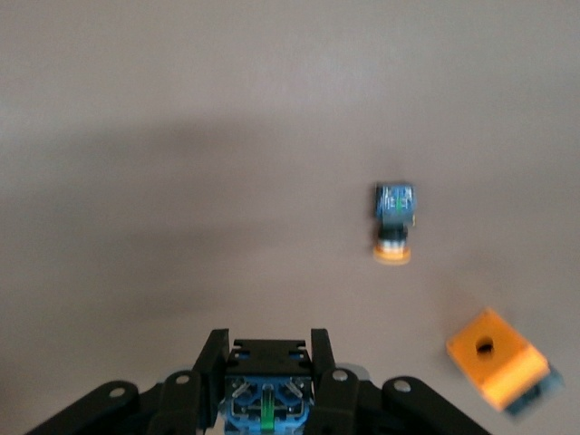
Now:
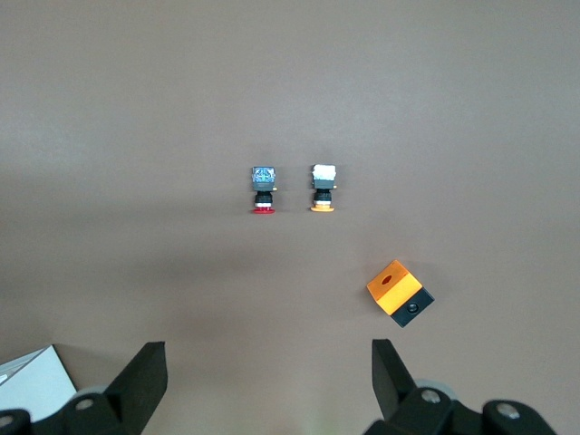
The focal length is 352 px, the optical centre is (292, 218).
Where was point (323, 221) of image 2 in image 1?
[388, 266]
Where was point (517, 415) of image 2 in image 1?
on the gripper
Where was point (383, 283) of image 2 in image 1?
[480, 350]
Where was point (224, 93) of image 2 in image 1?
[220, 69]
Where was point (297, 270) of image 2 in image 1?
[348, 335]
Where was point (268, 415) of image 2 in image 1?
out of view
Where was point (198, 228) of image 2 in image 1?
[193, 291]
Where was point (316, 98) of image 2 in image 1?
[382, 70]
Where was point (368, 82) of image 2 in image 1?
[470, 38]
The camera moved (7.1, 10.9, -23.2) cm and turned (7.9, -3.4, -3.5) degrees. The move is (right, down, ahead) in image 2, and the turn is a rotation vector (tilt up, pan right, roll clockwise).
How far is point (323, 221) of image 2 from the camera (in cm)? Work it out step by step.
Same point in image 1: (388, 266)
Lens distortion: small
With the camera's turn undone = (388, 266) rotated by (-7.9, 3.4, 3.5) degrees = (409, 325)
Parallax in y = 325 - 221 = 104 px
Pixels from centre = 325 - 218 = 107 px
Depth = (focal length · move down - pixels from centre · move ahead) / parallax = (352 · 10.9 - 107 · (-23.2)) / 104 = (3836.8 - (-2482.4)) / 104 = 6319.2 / 104 = 60.8 cm
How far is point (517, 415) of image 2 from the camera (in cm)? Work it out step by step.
Same point in image 1: it moves with the camera, so can't triangulate
Estimated depth ≈ 9.2 cm
